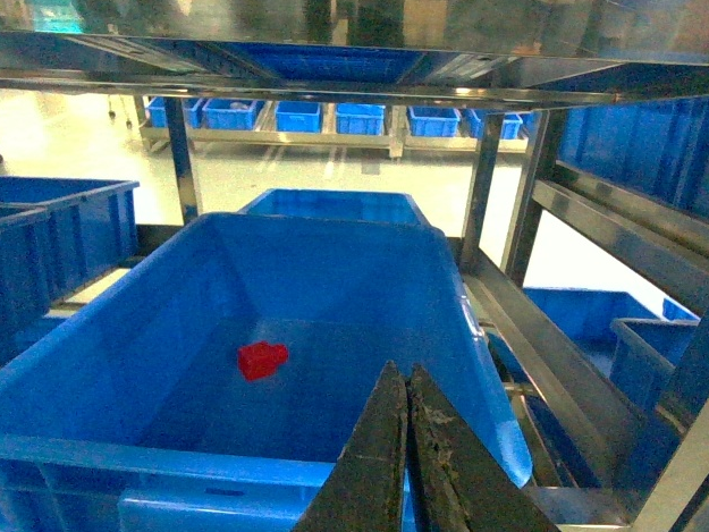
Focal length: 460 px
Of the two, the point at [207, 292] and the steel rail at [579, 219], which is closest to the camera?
The point at [207, 292].
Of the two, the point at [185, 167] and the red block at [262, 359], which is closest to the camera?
The red block at [262, 359].
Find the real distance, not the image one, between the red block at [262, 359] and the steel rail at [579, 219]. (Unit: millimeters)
~614 millimeters.
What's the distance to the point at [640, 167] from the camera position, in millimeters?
~723 millimeters.
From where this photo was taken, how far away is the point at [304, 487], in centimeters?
~22.5 centimeters.
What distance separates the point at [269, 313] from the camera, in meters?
~0.686 meters.
